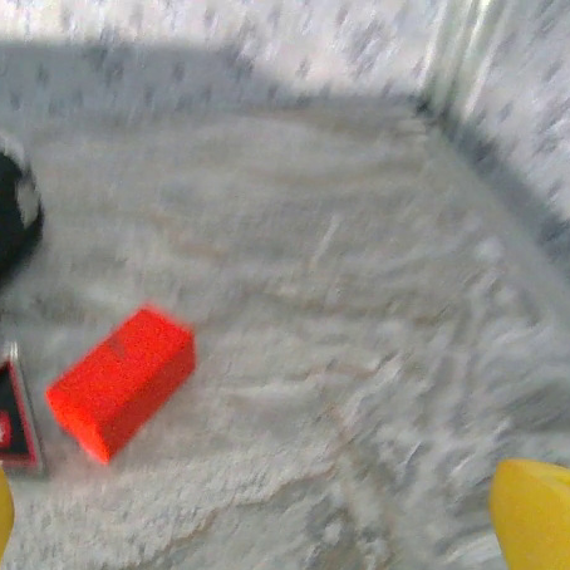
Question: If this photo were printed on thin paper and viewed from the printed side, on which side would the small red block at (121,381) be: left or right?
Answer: left

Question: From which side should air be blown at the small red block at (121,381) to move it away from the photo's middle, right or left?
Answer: right

